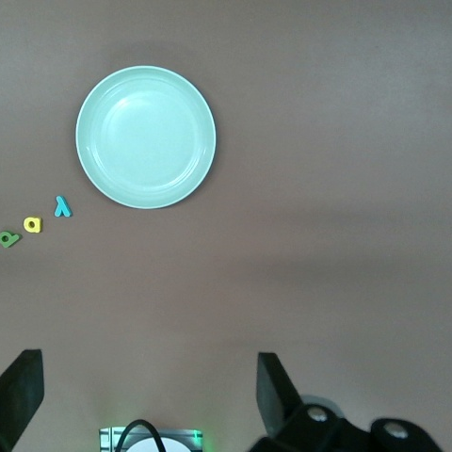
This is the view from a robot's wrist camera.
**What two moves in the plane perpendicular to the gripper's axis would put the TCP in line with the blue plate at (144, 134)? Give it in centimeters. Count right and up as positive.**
(-3.4, 15.2)

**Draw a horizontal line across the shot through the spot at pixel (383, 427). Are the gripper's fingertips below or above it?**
above

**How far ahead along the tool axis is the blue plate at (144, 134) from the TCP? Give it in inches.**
15.3

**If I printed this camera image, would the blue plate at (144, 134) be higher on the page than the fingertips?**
yes

